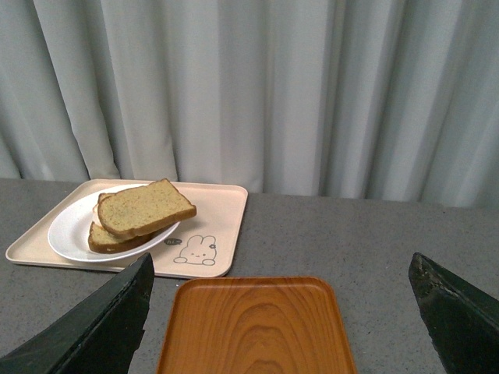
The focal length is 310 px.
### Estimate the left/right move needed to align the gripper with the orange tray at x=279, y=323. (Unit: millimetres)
Right 30 millimetres.

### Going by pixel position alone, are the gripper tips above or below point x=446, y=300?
Above.

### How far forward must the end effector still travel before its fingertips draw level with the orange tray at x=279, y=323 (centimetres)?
Approx. 18.8 centimetres.

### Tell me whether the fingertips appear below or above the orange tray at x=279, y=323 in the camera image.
Above.

